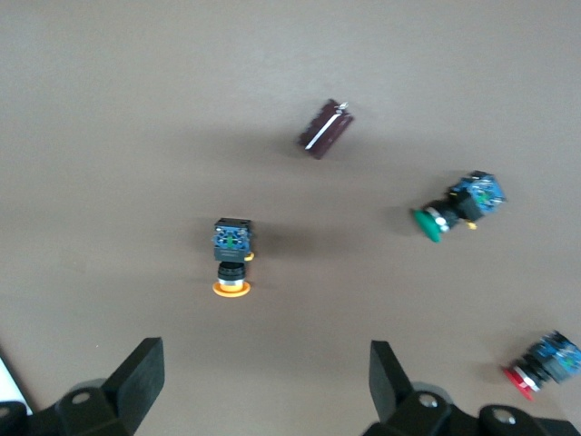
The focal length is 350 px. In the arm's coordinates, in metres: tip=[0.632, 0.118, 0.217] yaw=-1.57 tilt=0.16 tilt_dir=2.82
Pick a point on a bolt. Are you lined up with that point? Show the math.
Bolt: at (503, 415)
Going straight down, the gripper lands at: (291, 220)
Error right in the image: about 0.071 m
Error up in the image: about 0.024 m (measured parallel to the ground, though from here the point appears below the landing spot)
Image right, in the arm's axes = (cos(yaw), sin(yaw)) = (cos(-1.57), sin(-1.57)) = (0.001, -1.000)
Image up, in the arm's axes = (-sin(yaw), cos(yaw)) = (1.000, 0.001)
Move = error right * image right + error up * image up = 0.071 * (0.001, -1.000) + 0.024 * (1.000, 0.001) = (0.024, -0.071) m
Target = tip + move = (0.632, 0.118) + (0.024, -0.071) = (0.656, 0.047) m
Length of the move = sqrt(0.024^2 + (-0.071)^2) = 0.075 m
Lined up (within 0.02 m)? 0.075 >= 0.02, so no
